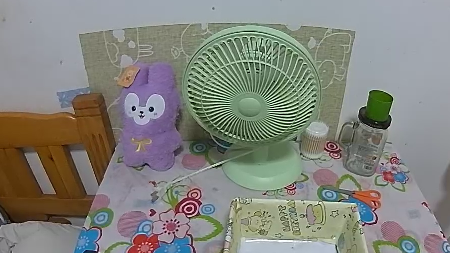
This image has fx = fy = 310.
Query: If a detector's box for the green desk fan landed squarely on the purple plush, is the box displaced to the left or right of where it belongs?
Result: left
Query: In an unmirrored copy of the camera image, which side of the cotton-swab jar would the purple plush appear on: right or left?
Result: left
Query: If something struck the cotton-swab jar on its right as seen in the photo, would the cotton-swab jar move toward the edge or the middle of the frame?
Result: the middle
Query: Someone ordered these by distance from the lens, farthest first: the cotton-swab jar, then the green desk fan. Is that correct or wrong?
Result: correct
